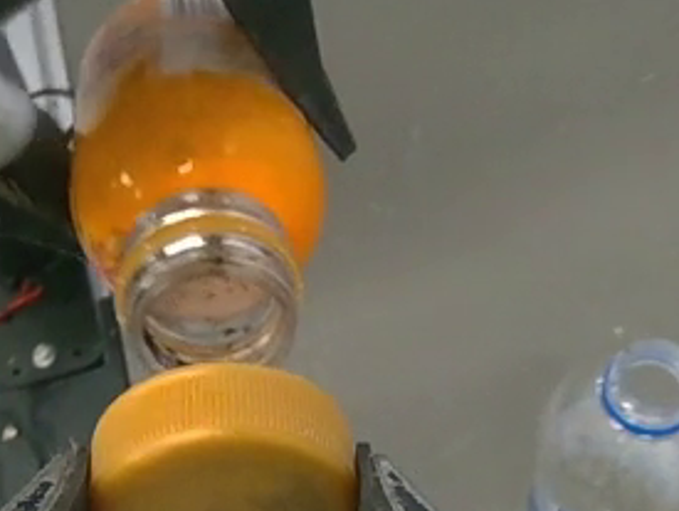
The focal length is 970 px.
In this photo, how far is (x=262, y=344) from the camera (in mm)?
210

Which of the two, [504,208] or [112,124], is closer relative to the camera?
[112,124]

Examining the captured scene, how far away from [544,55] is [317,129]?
454mm

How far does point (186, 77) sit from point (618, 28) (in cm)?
51.1

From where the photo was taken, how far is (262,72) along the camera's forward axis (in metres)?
0.24

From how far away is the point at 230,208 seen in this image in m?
0.21

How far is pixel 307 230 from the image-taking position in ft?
0.75

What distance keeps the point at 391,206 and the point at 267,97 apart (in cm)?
39.8

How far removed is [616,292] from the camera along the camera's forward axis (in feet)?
1.91

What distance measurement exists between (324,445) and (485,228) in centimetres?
49.4

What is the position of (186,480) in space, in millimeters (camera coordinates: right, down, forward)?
(-21, 30, 126)

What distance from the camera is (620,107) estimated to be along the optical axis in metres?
0.65

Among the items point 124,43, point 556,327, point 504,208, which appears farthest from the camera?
point 504,208

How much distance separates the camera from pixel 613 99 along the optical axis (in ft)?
2.13

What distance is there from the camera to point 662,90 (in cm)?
64.9

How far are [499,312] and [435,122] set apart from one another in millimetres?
144

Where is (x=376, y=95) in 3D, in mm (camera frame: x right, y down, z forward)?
(24, -107, 673)

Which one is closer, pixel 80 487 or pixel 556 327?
pixel 80 487

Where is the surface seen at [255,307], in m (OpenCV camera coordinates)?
(-0.018, 0.011, 0.203)

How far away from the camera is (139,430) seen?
126 millimetres

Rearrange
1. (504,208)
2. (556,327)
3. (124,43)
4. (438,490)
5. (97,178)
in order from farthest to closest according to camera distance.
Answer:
(504,208) > (556,327) > (438,490) > (124,43) > (97,178)

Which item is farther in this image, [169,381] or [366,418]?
[366,418]
